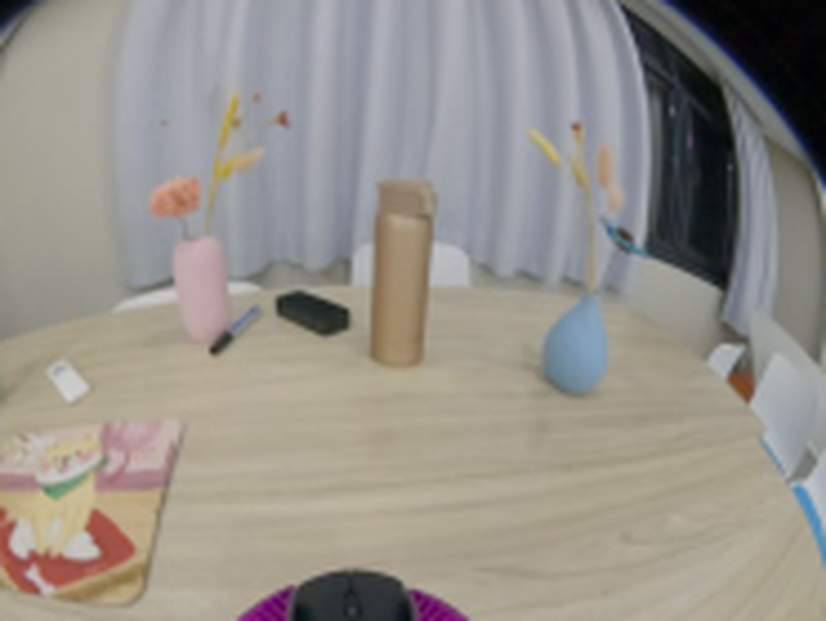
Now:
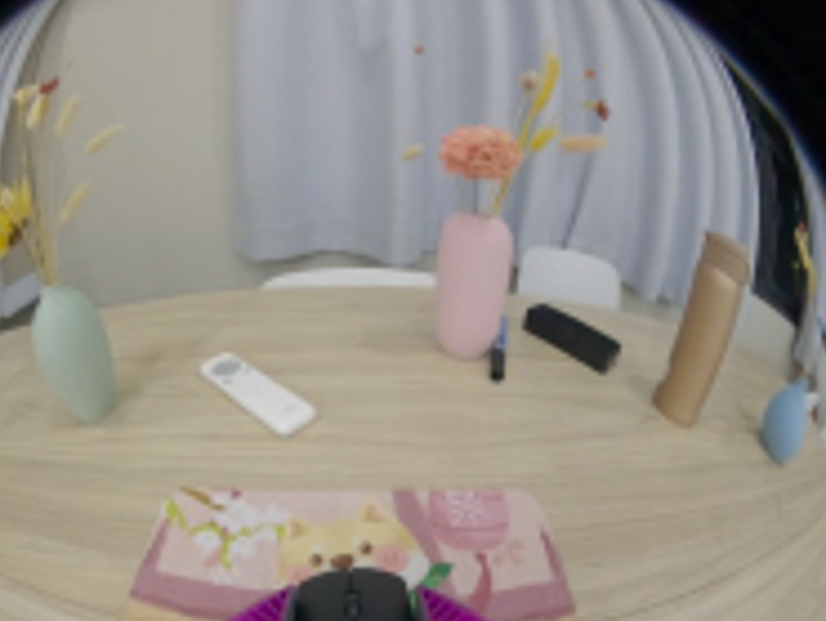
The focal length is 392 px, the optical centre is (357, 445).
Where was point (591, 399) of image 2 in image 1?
[294, 357]
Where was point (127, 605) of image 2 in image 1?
out of view
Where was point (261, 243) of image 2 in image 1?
[136, 271]
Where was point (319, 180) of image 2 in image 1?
hidden
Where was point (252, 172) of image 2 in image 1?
[125, 213]
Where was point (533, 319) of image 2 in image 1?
[283, 304]
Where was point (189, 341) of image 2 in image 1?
[51, 355]
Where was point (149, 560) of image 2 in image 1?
out of view
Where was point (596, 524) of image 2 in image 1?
[221, 438]
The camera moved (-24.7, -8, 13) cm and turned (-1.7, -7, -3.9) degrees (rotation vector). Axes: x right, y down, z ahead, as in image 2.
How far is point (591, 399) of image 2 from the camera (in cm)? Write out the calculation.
Same point in image 1: (294, 357)
Lens distortion: too large to triangulate
Depth ≈ 34.1 cm
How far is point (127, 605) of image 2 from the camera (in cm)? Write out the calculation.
Same point in image 1: out of view, so can't triangulate
Depth ≈ 18.5 cm
